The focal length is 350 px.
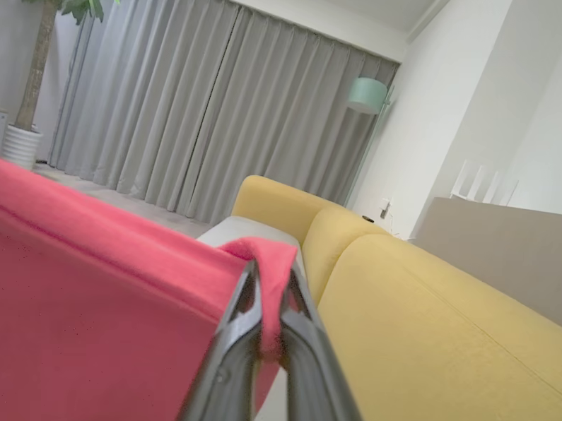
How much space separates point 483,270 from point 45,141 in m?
3.80

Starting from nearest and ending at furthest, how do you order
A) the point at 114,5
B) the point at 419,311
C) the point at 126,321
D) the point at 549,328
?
1. the point at 126,321
2. the point at 549,328
3. the point at 419,311
4. the point at 114,5

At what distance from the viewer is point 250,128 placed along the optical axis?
344.9cm

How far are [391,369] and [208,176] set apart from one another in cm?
310.1

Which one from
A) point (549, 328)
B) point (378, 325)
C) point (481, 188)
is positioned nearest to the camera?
point (549, 328)

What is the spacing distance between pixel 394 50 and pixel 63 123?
127.42 inches

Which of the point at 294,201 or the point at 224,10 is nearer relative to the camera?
the point at 294,201

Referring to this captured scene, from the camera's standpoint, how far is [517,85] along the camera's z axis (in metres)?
1.50

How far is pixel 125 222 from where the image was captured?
0.490 ft

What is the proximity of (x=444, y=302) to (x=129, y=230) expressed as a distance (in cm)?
59.1

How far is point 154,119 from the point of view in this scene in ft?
11.27

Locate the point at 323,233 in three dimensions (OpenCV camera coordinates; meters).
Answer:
(0.224, 0.124, 1.861)

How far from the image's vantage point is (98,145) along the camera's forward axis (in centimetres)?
344.7

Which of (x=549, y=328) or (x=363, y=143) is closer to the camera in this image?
(x=549, y=328)

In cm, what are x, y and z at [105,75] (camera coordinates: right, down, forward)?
(-169.3, -130.4, 339.6)

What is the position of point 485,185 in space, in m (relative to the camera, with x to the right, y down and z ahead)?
(0.837, -0.101, 1.464)

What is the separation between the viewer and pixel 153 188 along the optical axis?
3.49 metres

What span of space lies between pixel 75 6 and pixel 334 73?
2.17 metres

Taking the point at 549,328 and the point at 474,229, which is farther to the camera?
the point at 474,229

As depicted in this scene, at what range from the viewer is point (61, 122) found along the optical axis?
134.78 inches

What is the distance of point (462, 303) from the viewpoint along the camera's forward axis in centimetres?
57.8

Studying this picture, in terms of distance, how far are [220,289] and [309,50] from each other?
11.855 feet

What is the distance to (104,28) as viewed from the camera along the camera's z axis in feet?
11.01
